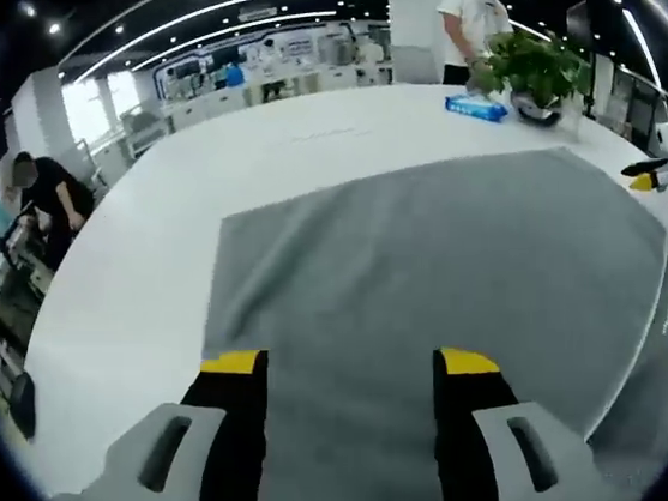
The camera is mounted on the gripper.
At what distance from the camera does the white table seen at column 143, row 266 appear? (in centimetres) roughly 25.3 cm
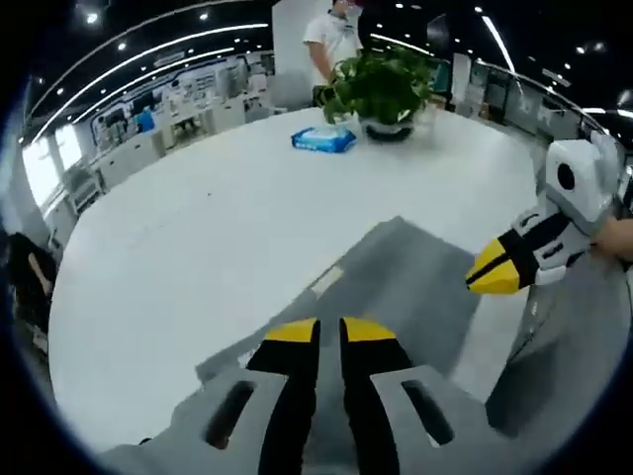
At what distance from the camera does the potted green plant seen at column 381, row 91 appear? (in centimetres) roughly 47.7 cm
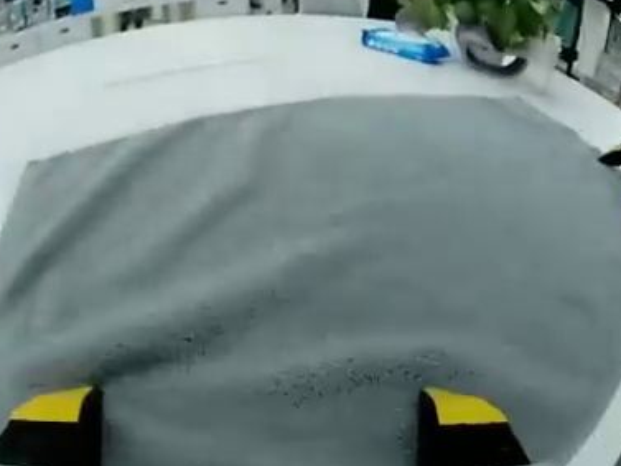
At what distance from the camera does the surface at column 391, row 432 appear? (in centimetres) roughly 10.6 cm
